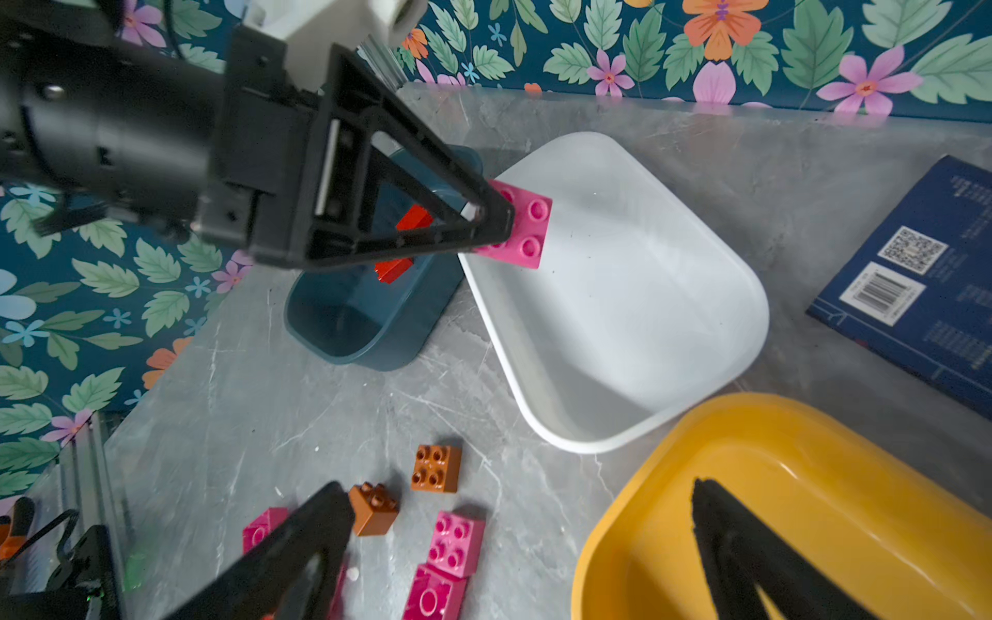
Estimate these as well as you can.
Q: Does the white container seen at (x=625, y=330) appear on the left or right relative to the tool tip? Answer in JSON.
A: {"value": "right"}
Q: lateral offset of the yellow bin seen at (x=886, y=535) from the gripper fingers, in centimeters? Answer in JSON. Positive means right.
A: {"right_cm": 19.3}
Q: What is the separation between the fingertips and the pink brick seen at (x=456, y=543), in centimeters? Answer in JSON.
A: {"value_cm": 19.4}
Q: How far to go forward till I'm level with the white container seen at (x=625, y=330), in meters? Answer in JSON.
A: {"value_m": 0.187}
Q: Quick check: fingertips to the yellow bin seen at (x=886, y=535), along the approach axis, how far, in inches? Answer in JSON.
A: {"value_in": 2.0}
